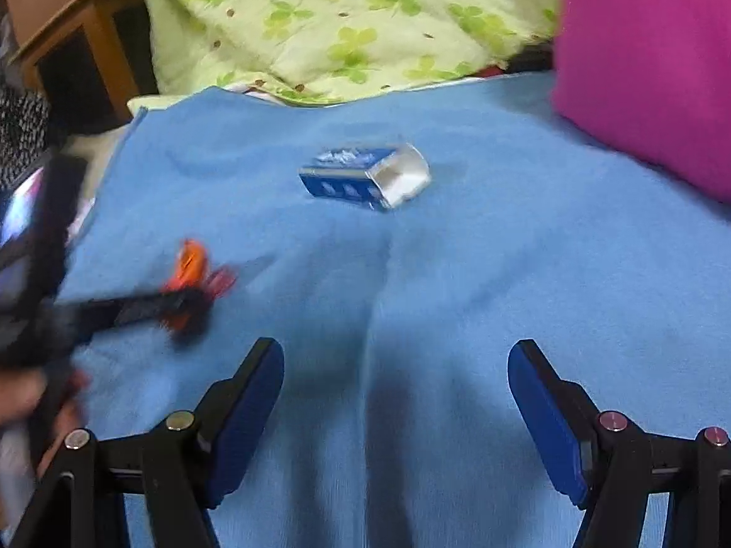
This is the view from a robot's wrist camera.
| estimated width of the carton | 5.1 centimeters |
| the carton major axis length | 11.1 centimeters |
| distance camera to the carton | 28.1 centimeters |
